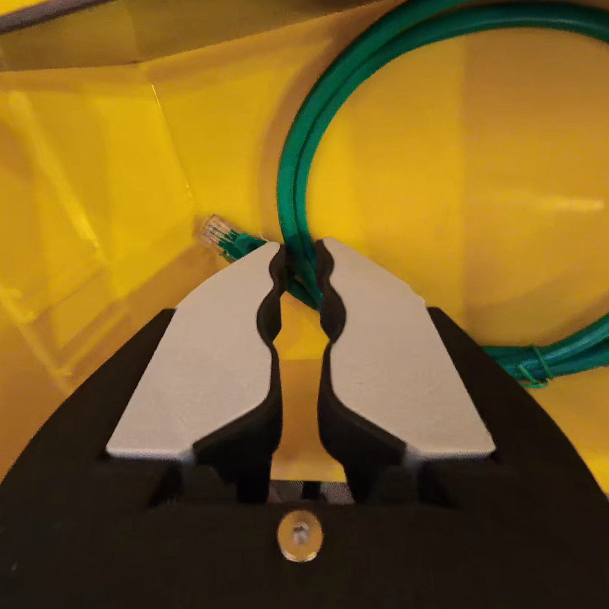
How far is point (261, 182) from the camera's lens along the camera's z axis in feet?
0.45

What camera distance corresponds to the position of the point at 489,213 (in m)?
0.13

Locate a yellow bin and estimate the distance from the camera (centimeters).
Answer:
(603, 433), 12.7 centimeters

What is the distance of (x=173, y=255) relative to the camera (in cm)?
14.0

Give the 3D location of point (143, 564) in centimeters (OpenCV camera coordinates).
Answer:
(-2.0, 3.1, 4.9)

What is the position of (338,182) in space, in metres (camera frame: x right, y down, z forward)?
(0.012, -0.045, 0.134)

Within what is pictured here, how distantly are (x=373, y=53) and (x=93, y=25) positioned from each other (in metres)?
0.07

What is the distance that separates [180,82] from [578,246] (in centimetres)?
15.0

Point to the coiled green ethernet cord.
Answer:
(500, 19)

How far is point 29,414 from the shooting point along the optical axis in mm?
92

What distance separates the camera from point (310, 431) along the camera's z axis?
0.495 feet

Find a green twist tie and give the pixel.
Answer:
(533, 363)

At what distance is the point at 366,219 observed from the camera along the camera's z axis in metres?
0.14

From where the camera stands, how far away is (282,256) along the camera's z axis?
0.12 meters

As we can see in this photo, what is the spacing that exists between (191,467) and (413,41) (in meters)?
0.12

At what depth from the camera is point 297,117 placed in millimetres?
114
